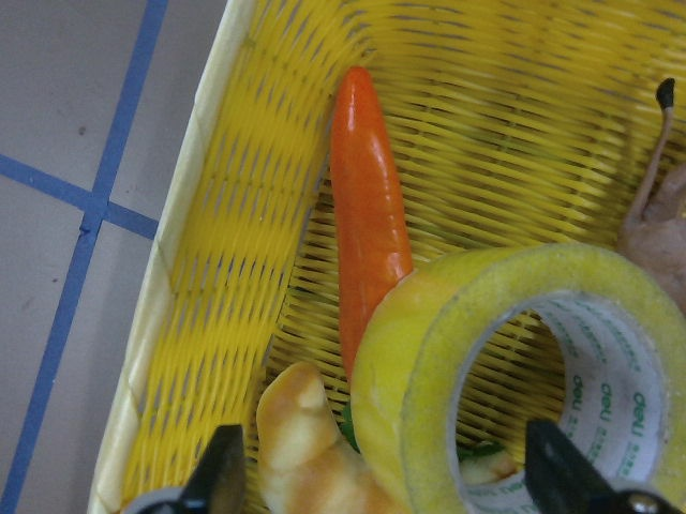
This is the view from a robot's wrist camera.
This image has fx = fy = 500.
Depth comparison of the spot at (297, 292) and the spot at (654, 337): the farther is the spot at (297, 292).
Of the pair the spot at (58, 94) and the spot at (511, 54), the one farther out is the spot at (58, 94).
Measured from the camera, the spot at (538, 469) is 13.7 cm away.
The distance from the camera to the spot at (301, 208) comes out to 22.1 cm.
Relative to the camera, the spot at (190, 123) sits at a depth of 17.0 cm.
distance from the spot at (190, 123) to the spot at (58, 94) is roughly 12.2 cm
The straight-line distance between the spot at (538, 469) and the spot at (511, 54) is 15.3 cm.
